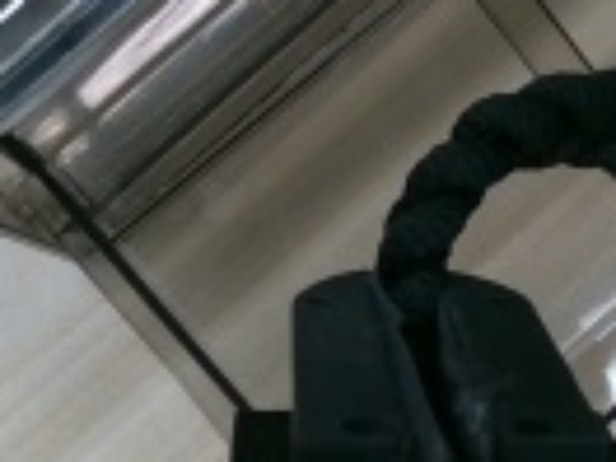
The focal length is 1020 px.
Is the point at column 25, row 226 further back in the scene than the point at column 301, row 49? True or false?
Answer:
false
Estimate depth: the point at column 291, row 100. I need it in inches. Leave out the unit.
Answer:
8.0
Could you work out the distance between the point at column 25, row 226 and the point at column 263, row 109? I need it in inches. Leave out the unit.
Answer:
2.9
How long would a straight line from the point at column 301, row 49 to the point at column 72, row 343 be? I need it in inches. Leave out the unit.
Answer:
2.9
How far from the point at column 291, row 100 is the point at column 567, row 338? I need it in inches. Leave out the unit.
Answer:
2.9
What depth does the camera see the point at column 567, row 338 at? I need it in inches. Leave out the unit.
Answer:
8.1
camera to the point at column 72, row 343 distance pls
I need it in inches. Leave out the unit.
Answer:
7.7
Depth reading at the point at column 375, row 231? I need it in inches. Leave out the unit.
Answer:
8.0
